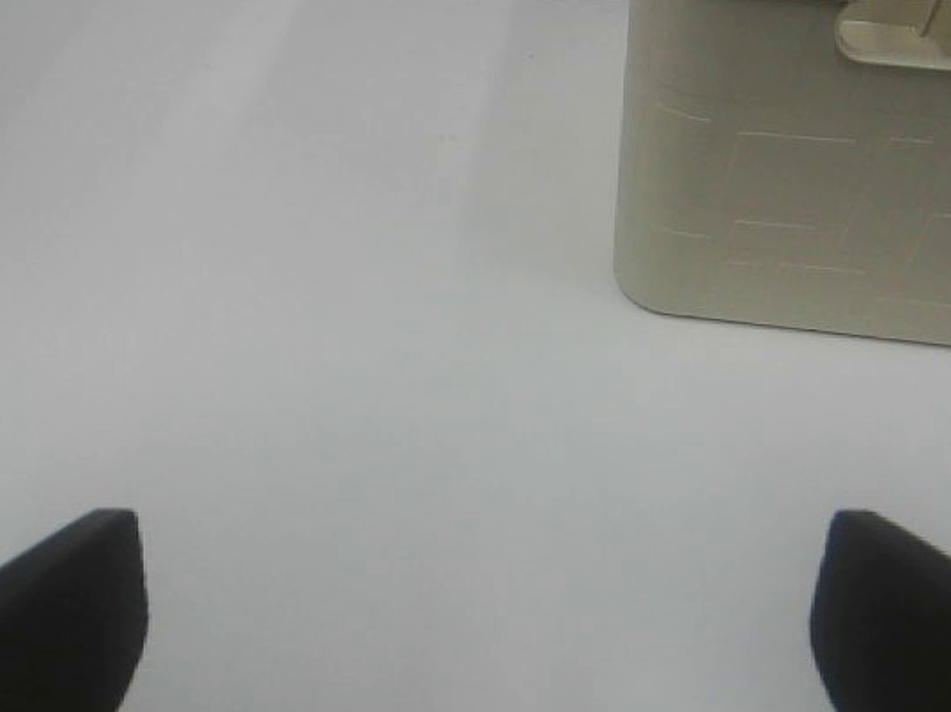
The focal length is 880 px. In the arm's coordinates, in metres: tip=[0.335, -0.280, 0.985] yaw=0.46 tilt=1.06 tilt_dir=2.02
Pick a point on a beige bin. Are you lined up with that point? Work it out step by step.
Beige bin: at (817, 199)
Going straight down, the gripper lands: below the picture
Offset right in the picture ~ 0.154 m
Offset up in the picture ~ 0.242 m
Picture right, in the arm's axes = (cos(yaw), sin(yaw)) = (cos(0.46), sin(0.46)) = (0.896, 0.444)
Picture up, in the arm's axes = (-sin(yaw), cos(yaw)) = (-0.444, 0.896)
Move = offset right * picture right + offset up * picture up = 0.154 * (0.896, 0.444) + 0.242 * (-0.444, 0.896) = (0.031, 0.285) m
Goal = tip + move = (0.335, -0.280) + (0.031, 0.285) = (0.366, 0.005) m
Distance to move = sqrt(0.031**2 + 0.285**2) = 0.287 m
Lined up (within 0.02 m)? 0.287 >= 0.02, so no
